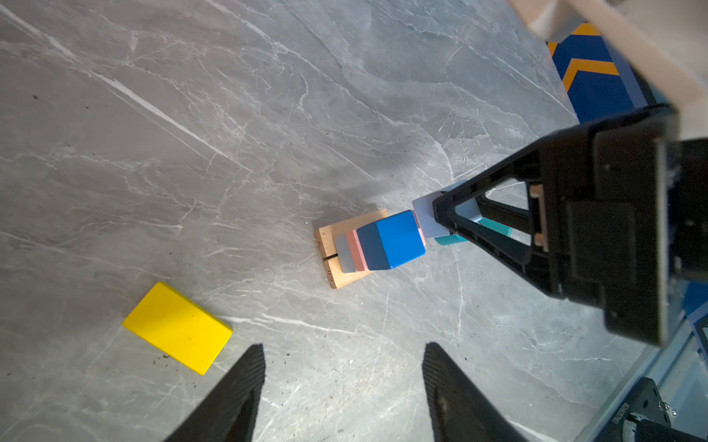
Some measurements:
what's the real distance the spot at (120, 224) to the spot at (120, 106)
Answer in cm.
8.9 cm

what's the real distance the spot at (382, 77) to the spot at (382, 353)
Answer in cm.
29.1 cm

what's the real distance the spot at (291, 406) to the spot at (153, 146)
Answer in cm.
22.1 cm

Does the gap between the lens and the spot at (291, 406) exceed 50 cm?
nope

